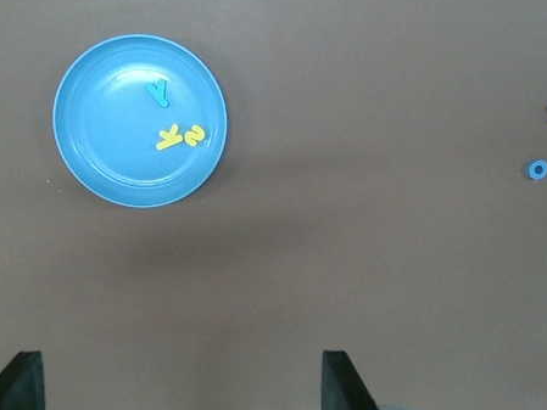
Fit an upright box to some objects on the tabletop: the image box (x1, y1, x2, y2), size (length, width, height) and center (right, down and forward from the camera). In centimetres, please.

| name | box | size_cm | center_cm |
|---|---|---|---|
| blue plate | [54, 34, 227, 208] | [19.4, 19.2, 1.7] | [-15.3, -9.5, 53.4] |

